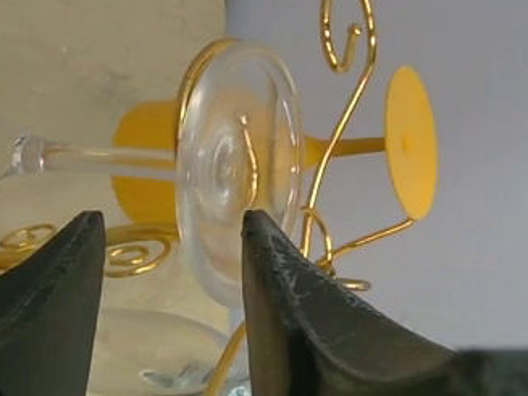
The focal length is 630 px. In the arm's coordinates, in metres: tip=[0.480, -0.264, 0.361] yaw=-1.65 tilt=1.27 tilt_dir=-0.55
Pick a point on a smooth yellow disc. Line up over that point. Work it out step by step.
Smooth yellow disc: at (410, 136)
Spot straight below the gripper: (173, 222)
Gap right in the picture ~ 0.191 m
Gap up in the picture ~ 0.045 m
Picture right, in the arm's axes = (cos(yaw), sin(yaw)) = (cos(-1.65), sin(-1.65)) = (-0.079, -0.997)
Picture up, in the arm's axes = (-sin(yaw), cos(yaw)) = (0.997, -0.079)
Move = gap right * picture right + gap up * picture up = 0.191 * (-0.079, -0.997) + 0.045 * (0.997, -0.079) = (0.030, -0.194) m
Target = tip + move = (0.480, -0.264) + (0.030, -0.194) = (0.510, -0.458) m
Length of the move = sqrt(0.030**2 + (-0.194)**2) = 0.196 m
Already lined up (within 0.02 m)? 0.196 >= 0.02, so no
